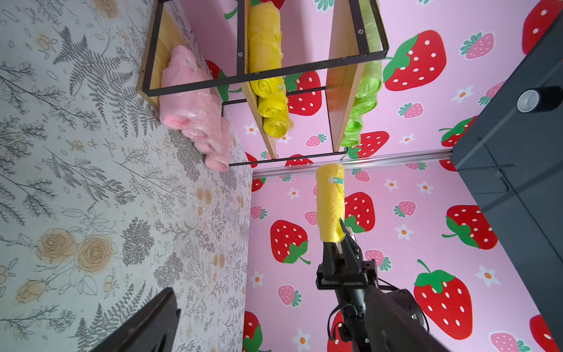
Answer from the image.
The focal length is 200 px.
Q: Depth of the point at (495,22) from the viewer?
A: 50.6 centimetres
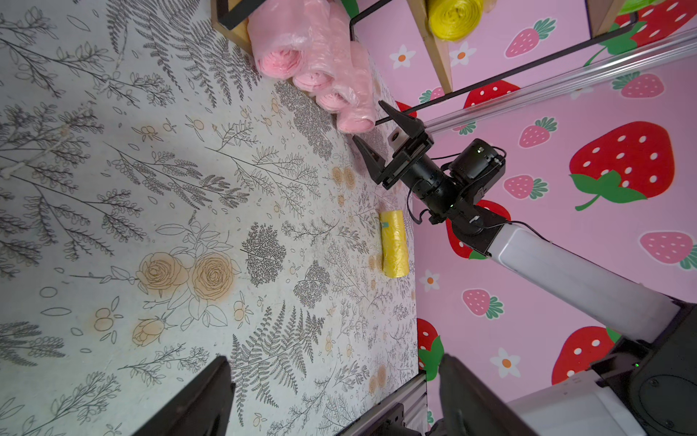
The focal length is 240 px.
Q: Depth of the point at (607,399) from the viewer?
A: 26.5 centimetres
